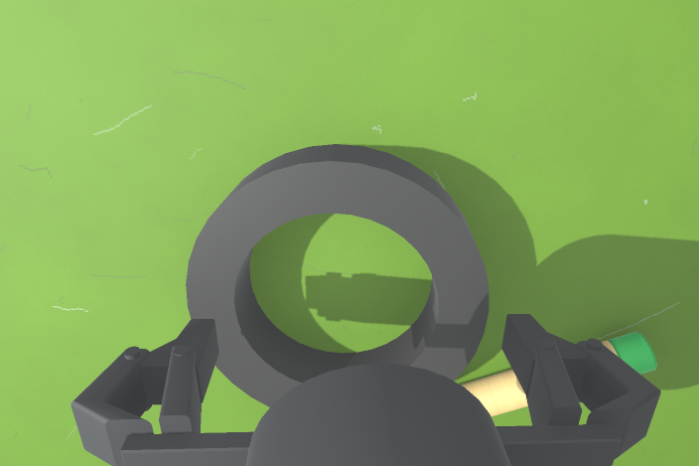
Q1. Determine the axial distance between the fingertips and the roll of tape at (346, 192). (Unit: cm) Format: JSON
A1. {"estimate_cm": 1.0}

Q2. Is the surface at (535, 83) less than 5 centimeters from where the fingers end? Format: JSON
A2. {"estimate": false}

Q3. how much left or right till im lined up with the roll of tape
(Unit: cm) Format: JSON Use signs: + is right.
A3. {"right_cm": -0.5}

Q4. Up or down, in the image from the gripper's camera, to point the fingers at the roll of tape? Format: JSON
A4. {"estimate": "up"}

